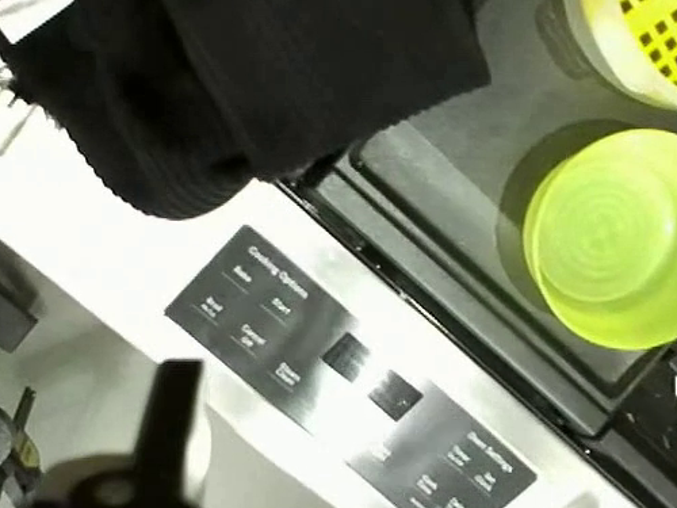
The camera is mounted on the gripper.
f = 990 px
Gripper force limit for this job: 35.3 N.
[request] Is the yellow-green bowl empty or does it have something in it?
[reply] The bowl looks empty.
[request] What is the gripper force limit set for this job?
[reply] 35.3 N
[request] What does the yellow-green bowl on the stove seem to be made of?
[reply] Translucent plastic
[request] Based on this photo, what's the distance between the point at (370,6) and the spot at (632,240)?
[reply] about 22.6 cm
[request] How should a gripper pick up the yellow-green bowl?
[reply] Gently pinch it by the rim
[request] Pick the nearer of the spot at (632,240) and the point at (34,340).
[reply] the spot at (632,240)
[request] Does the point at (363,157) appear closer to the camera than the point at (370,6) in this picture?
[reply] no
